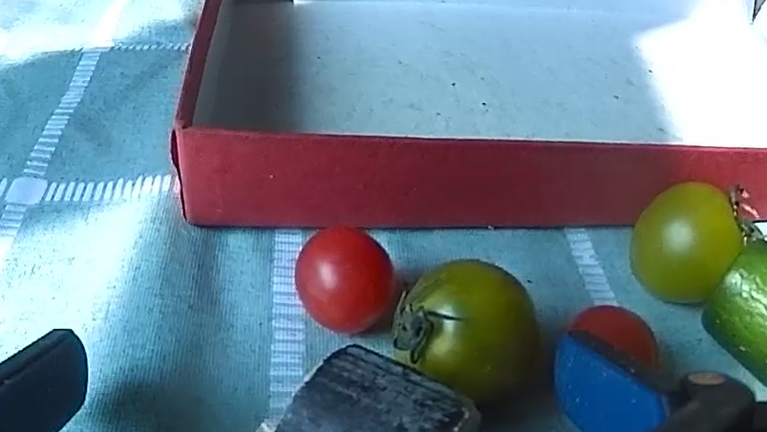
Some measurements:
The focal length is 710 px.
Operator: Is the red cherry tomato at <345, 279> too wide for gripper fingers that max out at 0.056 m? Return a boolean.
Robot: false
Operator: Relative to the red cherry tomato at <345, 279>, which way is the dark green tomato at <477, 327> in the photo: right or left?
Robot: right
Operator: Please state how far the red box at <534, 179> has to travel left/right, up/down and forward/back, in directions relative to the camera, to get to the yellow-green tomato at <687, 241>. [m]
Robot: right 0.039 m, down 0.017 m, back 0.022 m
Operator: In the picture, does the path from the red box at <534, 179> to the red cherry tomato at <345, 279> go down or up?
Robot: down
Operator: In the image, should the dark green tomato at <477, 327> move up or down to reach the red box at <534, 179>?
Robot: up
